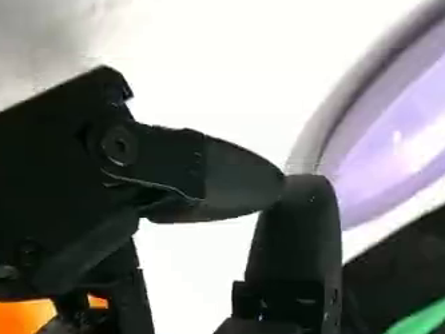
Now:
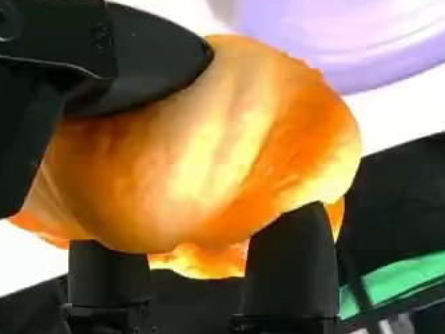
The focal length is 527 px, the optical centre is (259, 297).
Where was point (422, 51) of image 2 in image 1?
[418, 179]
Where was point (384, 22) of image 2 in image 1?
[390, 169]
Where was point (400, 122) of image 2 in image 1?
[397, 216]
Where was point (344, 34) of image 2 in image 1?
[366, 183]
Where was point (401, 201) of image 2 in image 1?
[395, 265]
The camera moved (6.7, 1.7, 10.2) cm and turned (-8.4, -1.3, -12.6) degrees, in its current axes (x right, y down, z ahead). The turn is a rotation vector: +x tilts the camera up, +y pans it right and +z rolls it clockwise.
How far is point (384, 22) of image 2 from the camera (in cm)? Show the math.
Match in image 1: (390, 169)
Lens distortion: too large to triangulate
Depth by eye ≈ 27.2 cm
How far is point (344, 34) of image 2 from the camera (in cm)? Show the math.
Match in image 1: (366, 183)
Lens distortion: small
Without the rotation = (366, 183) rotated by (8.4, 1.3, 12.6) degrees = (415, 128)
Parallax in y = 128 − 34 = 94 px
Pixels from centre = 128 − 297 = -169 px
Depth = (focal length × move down − pixels from centre × move ahead) / parallax = (527 × 1.7 − (-169) × 10.2) / 94 = (895.9 − (-1723.8)) / 94 = 2619.7 / 94 = 27.9 cm
